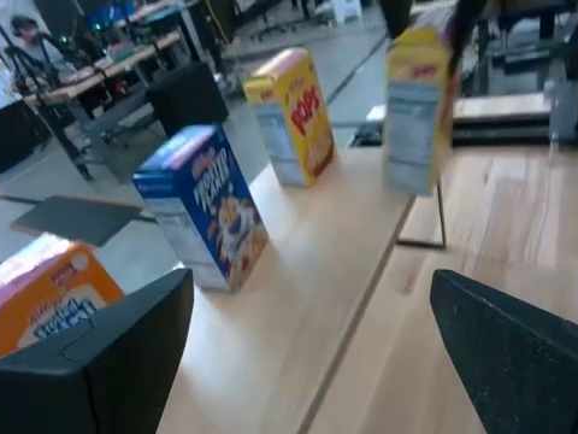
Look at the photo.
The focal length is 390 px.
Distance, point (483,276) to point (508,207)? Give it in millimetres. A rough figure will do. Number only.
129

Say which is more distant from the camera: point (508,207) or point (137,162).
point (137,162)

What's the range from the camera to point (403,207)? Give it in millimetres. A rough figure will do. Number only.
350

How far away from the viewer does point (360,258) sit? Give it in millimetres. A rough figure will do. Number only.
316

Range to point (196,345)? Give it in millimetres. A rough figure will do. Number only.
294

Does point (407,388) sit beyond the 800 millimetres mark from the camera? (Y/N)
N

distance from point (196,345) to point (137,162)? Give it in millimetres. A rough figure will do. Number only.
3481

